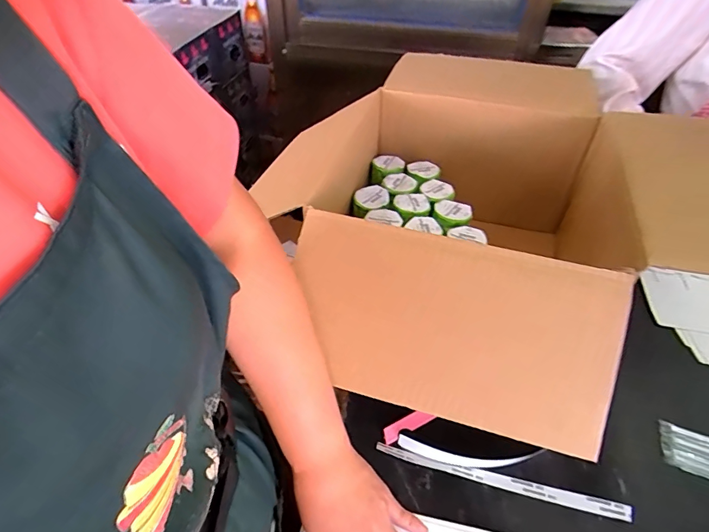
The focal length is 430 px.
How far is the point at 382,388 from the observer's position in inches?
16.10

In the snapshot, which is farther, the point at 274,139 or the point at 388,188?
the point at 274,139

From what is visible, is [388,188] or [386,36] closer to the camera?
[388,188]

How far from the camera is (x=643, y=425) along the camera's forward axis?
0.489m

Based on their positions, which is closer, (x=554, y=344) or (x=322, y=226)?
(x=554, y=344)

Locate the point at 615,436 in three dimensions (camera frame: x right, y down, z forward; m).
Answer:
(0.292, 0.191, 0.480)

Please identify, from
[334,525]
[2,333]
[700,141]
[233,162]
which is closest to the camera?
[2,333]

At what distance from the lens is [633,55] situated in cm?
71.2

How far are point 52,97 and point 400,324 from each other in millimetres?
324

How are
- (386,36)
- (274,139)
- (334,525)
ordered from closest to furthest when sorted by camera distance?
(334,525) < (386,36) < (274,139)

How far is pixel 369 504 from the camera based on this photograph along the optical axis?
1.246ft

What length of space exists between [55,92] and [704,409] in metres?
0.663

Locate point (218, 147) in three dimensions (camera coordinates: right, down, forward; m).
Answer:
(-0.094, -0.082, 0.297)

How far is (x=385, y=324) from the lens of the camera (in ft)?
1.386

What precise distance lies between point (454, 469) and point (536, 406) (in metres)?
0.126

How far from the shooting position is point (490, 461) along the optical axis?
0.464 metres

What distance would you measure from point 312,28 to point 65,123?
1134 millimetres

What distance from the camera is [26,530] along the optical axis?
0.147m

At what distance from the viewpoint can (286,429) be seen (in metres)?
0.369

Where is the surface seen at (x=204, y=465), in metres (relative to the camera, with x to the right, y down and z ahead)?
(-0.094, 0.125, 0.268)

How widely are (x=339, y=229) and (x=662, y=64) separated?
693 mm

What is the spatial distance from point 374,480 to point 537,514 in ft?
0.570

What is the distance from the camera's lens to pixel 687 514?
16.75 inches
